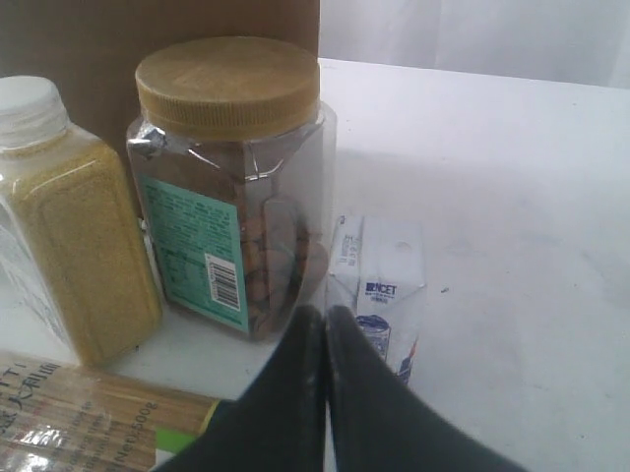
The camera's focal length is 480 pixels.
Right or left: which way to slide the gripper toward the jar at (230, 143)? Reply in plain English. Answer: For the jar at (230, 143), it's left.
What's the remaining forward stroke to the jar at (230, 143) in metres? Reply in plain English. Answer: Close to 0.137 m.
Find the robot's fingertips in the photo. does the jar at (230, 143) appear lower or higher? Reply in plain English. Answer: In the photo, the jar at (230, 143) appears higher than the robot's fingertips.
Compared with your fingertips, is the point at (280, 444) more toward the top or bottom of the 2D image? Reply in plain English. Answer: The point at (280, 444) is closer to the bottom edge than the fingertips.
